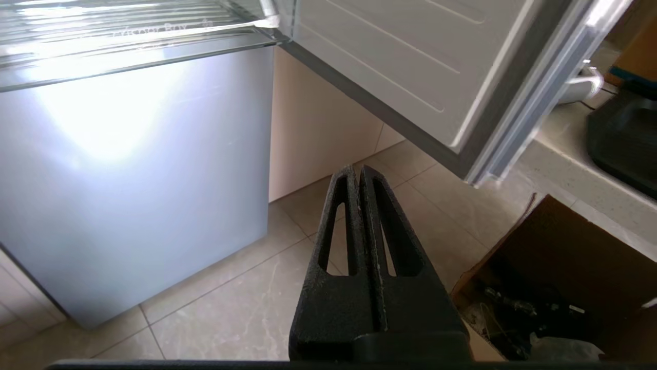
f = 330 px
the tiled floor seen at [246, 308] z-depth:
42.9 in
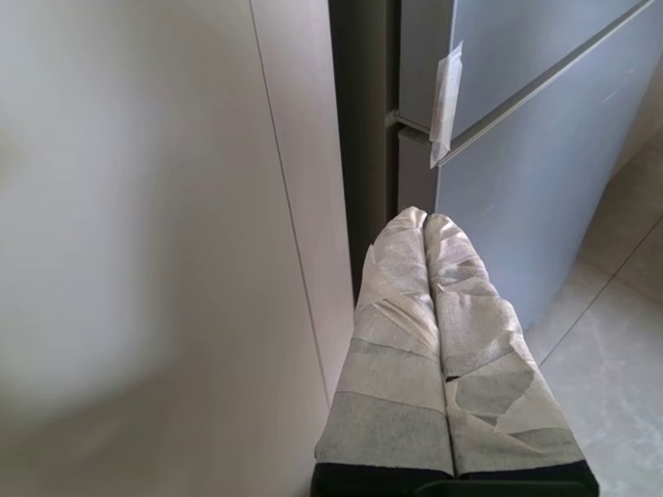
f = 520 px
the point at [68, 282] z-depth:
13.7 in
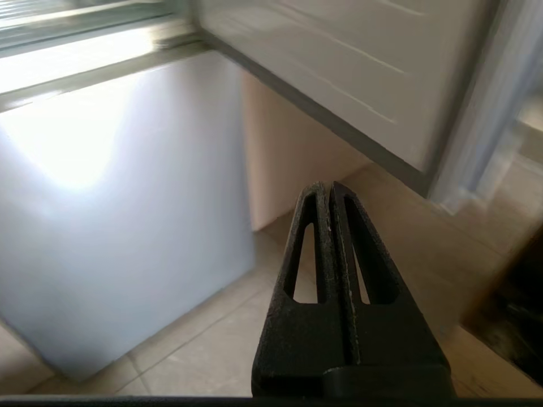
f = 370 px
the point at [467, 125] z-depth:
13.9 in
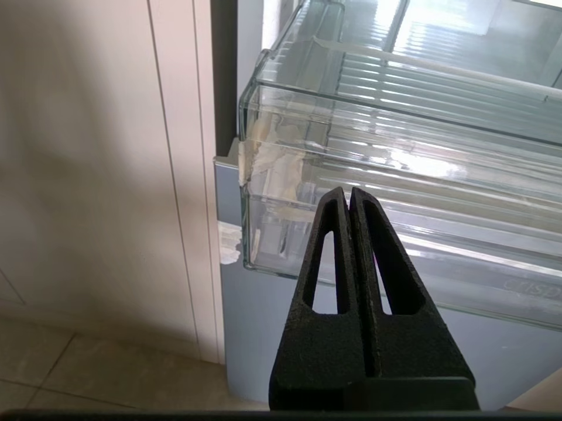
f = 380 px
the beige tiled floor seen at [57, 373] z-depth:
41.8 in
